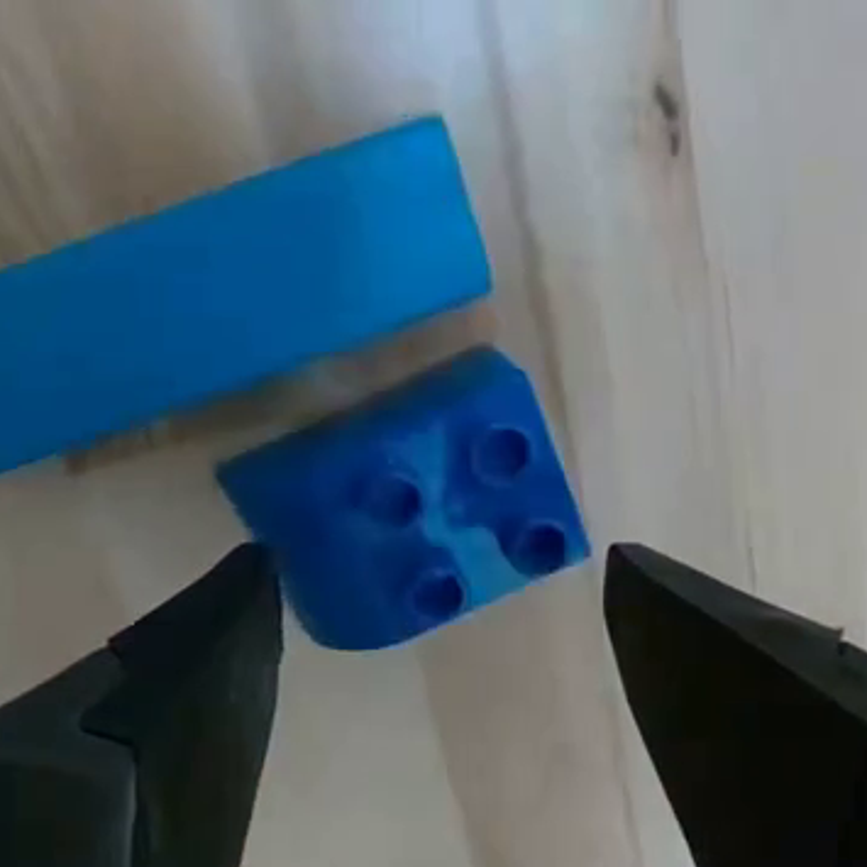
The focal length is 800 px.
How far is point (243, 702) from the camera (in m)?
0.086
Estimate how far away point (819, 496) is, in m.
0.145
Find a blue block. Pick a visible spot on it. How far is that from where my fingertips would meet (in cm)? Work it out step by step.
Where the fingertips would meet: at (458, 578), depth ≈ 10.9 cm
Blue block: at (289, 267), depth ≈ 10.1 cm
Ahead = object depth - fingertip depth = 10.1 - 10.9 = -0.8 cm
Right of the fingertips ≈ -2.2 cm
Down from the fingertips ≈ -4.1 cm
Distance = sqrt(ahead^2 + right^2 + down^2) = sqrt((-0.8)^2 + (-2.2)^2 + (-4.1)^2) = 4.7 cm
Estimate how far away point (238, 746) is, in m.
0.084
